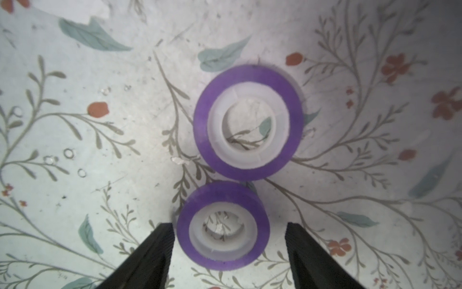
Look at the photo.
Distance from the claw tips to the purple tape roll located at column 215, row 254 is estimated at 20mm.
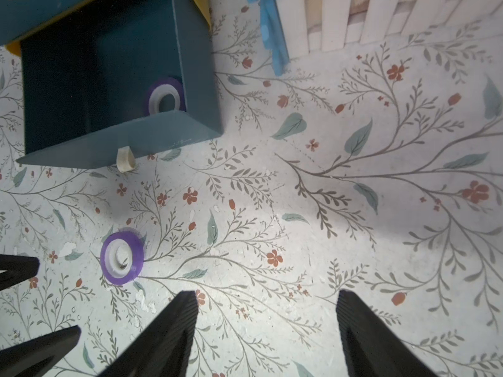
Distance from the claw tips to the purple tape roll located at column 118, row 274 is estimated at 223mm.
